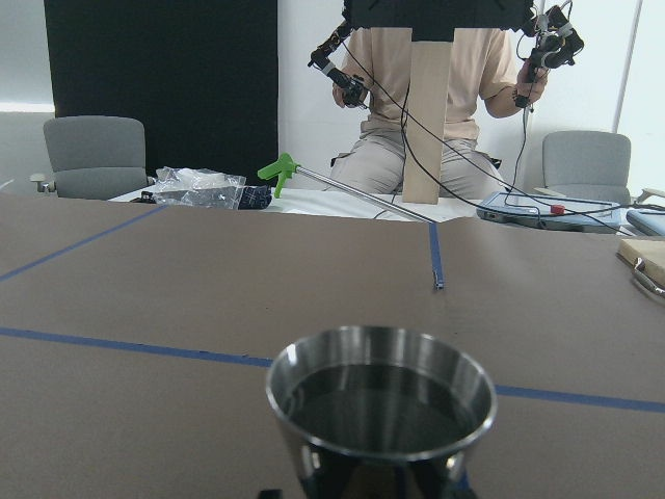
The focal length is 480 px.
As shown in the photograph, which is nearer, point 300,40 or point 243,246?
point 243,246

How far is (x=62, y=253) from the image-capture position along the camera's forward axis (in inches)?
20.74

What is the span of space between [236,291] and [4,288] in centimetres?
20.8

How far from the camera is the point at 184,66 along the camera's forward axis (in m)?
2.414

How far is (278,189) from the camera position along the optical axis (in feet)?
4.256

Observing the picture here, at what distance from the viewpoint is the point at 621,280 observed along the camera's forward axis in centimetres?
48.5

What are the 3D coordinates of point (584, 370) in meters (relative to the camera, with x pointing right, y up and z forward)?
(0.169, -0.080, 0.324)

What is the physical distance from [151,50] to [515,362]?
2549 mm

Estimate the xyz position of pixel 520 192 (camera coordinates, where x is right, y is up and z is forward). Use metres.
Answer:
(0.484, 0.154, 1.251)

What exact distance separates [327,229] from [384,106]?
3.905 ft

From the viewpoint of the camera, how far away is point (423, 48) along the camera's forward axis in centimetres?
116.9

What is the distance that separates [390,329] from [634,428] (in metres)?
0.188

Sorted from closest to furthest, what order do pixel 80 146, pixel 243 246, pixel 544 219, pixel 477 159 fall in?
pixel 243 246, pixel 544 219, pixel 477 159, pixel 80 146

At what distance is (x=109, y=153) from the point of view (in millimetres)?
2346

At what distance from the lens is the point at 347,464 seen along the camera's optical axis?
126 millimetres

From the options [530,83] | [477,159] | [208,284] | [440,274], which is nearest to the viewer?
[208,284]

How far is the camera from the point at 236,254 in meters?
0.535

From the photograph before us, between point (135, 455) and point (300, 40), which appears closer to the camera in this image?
point (135, 455)

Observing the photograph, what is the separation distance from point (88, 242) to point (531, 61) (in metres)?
1.144

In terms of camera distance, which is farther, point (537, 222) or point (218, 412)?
point (537, 222)

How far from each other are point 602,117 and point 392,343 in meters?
2.656

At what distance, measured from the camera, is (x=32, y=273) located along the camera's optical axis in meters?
0.466

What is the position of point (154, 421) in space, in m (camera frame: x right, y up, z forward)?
(-0.098, -0.093, 0.265)
